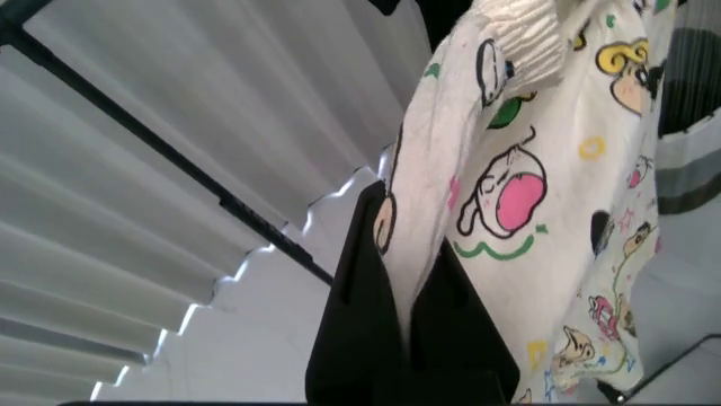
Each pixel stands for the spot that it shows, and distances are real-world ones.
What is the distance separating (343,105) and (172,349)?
1.261 meters

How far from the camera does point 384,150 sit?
1.632 metres

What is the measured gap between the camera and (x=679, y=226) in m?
0.966

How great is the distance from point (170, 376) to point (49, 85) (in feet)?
3.786

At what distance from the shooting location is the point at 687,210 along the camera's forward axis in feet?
3.150

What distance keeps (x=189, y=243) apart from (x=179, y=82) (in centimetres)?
66.5

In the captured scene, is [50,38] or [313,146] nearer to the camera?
[50,38]

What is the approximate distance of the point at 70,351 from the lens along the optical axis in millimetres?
1408

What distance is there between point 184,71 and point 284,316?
919 mm

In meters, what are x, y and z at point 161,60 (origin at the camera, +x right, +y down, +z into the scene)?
(-0.564, -0.419, 1.038)

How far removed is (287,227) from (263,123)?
507 mm

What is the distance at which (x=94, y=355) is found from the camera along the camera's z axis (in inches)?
57.95

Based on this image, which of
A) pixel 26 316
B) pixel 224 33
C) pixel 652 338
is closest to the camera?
pixel 652 338

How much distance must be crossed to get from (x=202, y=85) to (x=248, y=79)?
0.470ft

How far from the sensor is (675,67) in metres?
1.012

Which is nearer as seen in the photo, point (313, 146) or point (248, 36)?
point (248, 36)

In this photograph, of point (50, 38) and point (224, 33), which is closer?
point (50, 38)

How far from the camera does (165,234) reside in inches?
55.09

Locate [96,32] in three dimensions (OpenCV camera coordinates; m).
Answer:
(-0.675, -0.450, 0.929)

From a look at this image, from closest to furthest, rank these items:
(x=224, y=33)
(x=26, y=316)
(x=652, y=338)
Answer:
(x=652, y=338), (x=224, y=33), (x=26, y=316)

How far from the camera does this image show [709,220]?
94.2 centimetres

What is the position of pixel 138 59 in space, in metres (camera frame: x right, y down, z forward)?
(-0.615, -0.411, 1.009)

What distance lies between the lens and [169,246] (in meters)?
1.448
